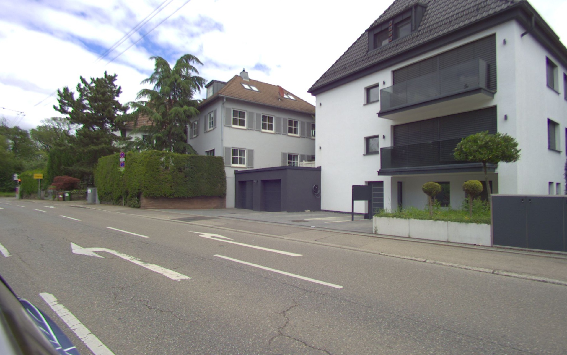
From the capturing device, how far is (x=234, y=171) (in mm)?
22365

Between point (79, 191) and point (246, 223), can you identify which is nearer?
point (246, 223)

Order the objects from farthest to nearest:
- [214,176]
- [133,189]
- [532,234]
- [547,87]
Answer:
[214,176] > [133,189] > [547,87] > [532,234]

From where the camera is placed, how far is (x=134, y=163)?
19.3m

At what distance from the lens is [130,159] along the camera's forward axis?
778 inches

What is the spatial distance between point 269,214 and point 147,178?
834 cm

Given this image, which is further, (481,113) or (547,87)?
(547,87)

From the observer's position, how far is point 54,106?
104ft

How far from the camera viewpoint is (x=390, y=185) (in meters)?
14.2

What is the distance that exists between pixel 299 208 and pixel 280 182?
2.05 m

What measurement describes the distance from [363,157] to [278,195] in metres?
5.54

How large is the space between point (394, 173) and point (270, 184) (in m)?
8.18

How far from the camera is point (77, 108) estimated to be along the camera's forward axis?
100 feet

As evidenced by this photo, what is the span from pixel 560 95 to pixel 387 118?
748 centimetres

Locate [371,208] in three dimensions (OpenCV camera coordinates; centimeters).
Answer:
(420, 143, 1343)

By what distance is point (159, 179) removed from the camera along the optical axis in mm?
18666

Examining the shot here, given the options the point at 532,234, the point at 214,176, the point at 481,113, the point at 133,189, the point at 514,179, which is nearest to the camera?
the point at 532,234

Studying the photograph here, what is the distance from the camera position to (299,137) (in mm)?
26097

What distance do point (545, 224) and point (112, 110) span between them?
32.2 metres

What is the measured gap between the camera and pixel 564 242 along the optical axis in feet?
20.9

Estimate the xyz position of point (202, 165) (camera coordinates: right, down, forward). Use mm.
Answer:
(-5312, -761, 20363)

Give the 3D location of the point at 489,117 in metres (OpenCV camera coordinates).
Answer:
(7.89, -2.17, 11.04)

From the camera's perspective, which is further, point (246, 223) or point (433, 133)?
point (433, 133)
